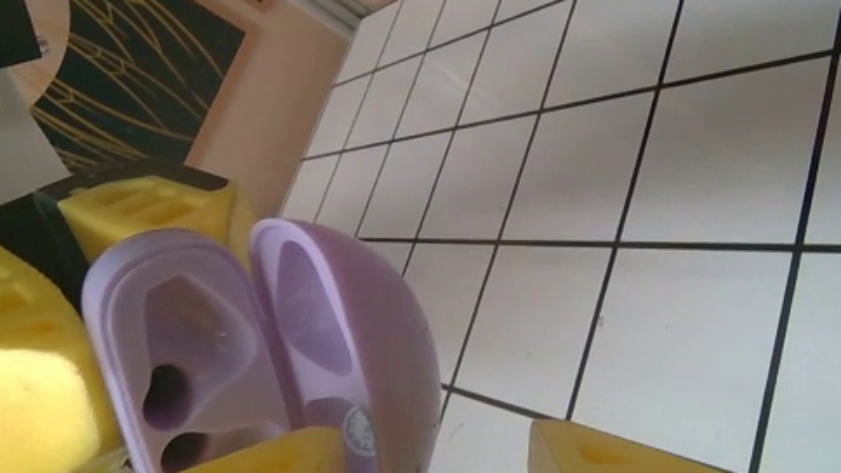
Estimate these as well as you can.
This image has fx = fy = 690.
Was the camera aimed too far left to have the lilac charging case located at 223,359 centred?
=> No.
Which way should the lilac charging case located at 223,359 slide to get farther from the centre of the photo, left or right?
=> Left.
